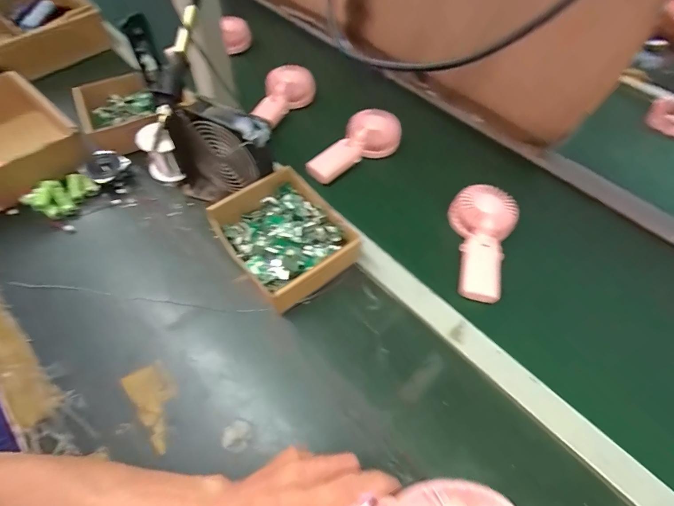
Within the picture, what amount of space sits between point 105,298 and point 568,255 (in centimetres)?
80.3

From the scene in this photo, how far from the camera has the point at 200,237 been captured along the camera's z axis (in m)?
0.489

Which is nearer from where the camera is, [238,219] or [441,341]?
[441,341]

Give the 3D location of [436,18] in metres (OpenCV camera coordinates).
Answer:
(0.252, -0.593, 0.886)

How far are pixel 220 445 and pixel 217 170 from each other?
0.351 metres

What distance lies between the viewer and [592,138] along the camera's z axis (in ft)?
2.491

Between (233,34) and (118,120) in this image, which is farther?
(233,34)

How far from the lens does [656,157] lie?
726 mm

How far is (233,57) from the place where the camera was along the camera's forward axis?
784 mm

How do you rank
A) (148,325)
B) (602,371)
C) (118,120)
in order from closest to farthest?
(148,325) < (118,120) < (602,371)

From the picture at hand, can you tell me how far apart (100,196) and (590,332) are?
0.890 metres

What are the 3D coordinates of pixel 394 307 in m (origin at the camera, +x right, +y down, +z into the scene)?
(0.074, 0.070, 0.446)

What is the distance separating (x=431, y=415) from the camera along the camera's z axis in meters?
0.398

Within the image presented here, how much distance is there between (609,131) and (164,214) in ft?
2.902

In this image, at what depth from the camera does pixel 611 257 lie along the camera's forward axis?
0.670 m

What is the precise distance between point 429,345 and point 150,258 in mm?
380

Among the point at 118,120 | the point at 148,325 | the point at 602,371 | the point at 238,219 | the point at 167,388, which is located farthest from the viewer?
the point at 602,371

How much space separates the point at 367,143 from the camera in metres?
0.584

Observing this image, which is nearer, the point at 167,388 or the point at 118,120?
the point at 167,388

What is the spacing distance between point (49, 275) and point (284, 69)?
1.677 feet

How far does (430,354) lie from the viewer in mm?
418

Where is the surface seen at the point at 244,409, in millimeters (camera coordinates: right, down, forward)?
(-100, 171, 381)

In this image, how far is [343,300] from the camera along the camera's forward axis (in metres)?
0.449
